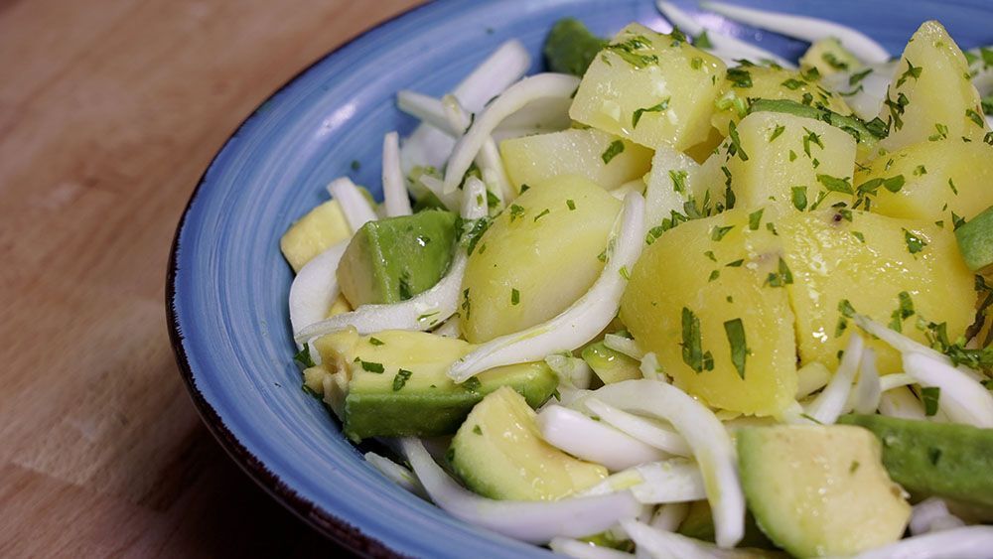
- Give me the width of the avocado slice near (415,382), please. Measure in centimetres.
- approximately 1.8 centimeters
- Give me the width of the yellow potato piece near (716,305), please. Measure in centimetres.
- approximately 2.6 centimeters
- Give me the width of the green herb flake near (694,344), please. Measure in centimetres.
- approximately 0.3 centimeters
- Roughly how long would you say the avocado slice near (415,382) is? Measure in centimetres.
- approximately 4.2 centimeters
- What length does the green herb flake near (694,344) have? Measure in centimetres.
- approximately 1.1 centimeters
